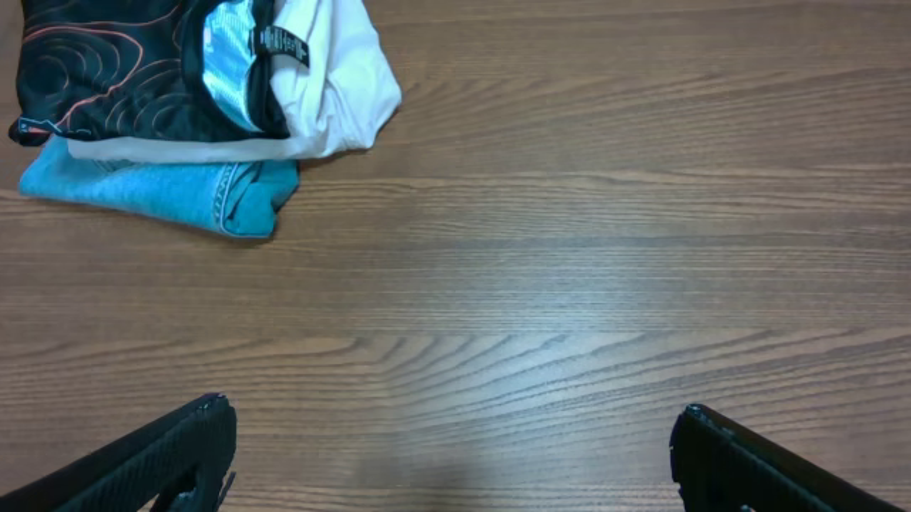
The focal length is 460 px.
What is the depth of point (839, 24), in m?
0.522
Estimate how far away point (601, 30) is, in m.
0.529
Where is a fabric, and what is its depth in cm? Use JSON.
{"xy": [222, 198], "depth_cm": 41.7}
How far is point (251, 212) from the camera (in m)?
0.420
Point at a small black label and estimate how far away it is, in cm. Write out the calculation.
Location: (274, 41)
Edges: (253, 37), (308, 50)
Size in pixels = sqrt((308 - 253)**2 + (50 - 37)**2) = 57 px
Physical size ~ 4.7 cm
Distance = focal length * physical size / size in pixels = 460 * 4.7 / 57 = 37.9 cm
